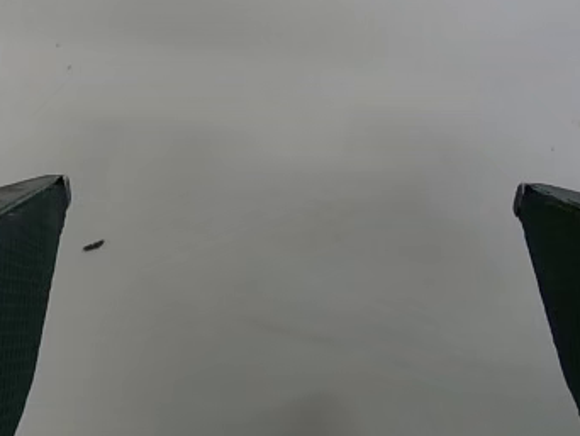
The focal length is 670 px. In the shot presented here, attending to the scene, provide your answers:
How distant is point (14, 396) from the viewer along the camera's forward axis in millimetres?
77

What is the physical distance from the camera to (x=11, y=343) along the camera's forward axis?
0.247 ft

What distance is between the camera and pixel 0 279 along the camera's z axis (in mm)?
73

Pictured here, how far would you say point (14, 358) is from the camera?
0.251ft

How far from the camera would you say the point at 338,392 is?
0.407 ft
